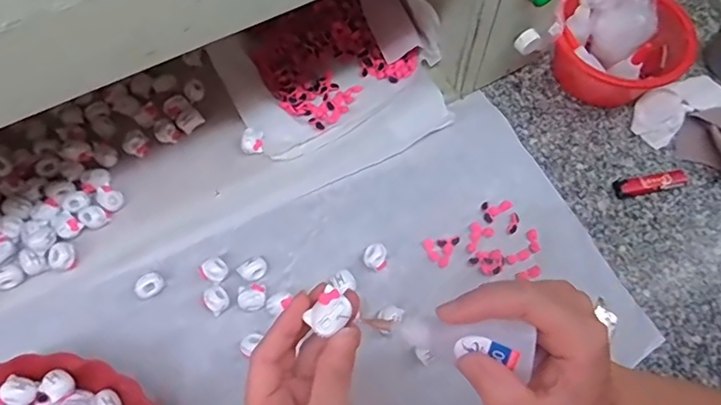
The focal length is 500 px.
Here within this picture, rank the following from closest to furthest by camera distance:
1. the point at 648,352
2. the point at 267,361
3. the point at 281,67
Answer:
1. the point at 267,361
2. the point at 648,352
3. the point at 281,67

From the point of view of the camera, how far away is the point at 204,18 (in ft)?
1.008

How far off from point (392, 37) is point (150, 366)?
1.368 feet

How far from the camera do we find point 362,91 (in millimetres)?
565

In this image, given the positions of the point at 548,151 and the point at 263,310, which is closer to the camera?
the point at 263,310

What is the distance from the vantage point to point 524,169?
0.541m

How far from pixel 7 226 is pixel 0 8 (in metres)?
0.300

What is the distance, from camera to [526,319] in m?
0.239

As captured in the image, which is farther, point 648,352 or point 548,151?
point 548,151

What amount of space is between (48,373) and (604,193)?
0.559 meters

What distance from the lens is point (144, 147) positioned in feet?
1.746

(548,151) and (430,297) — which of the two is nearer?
(430,297)

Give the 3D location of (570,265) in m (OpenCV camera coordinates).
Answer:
(0.212, 0.063, 0.497)

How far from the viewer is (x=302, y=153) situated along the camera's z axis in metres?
0.532

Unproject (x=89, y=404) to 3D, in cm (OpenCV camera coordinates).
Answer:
(-22.3, 16.6, 42.0)

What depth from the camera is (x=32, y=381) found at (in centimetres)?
43.0

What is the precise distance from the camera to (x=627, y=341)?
1.535ft

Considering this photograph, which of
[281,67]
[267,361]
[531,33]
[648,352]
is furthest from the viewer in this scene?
[281,67]

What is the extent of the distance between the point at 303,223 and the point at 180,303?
141mm

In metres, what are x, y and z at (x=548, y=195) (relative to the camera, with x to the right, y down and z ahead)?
(0.200, -0.008, 0.527)

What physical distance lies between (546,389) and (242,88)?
1.420 ft

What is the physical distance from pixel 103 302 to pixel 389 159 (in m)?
0.316

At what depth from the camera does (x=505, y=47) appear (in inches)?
21.51
